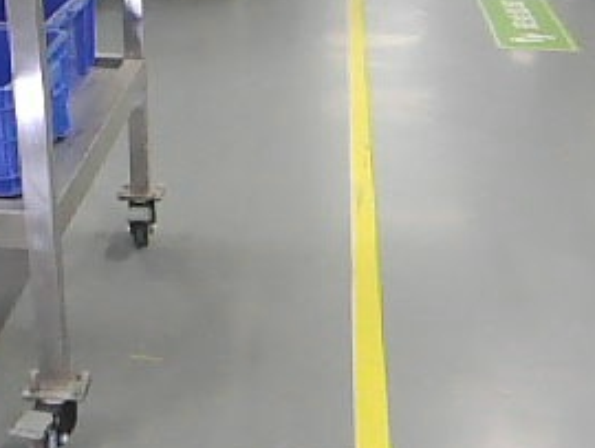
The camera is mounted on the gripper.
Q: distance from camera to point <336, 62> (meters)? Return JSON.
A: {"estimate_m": 3.54}
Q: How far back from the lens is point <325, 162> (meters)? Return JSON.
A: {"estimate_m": 2.75}
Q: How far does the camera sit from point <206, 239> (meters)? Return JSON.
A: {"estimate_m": 2.32}
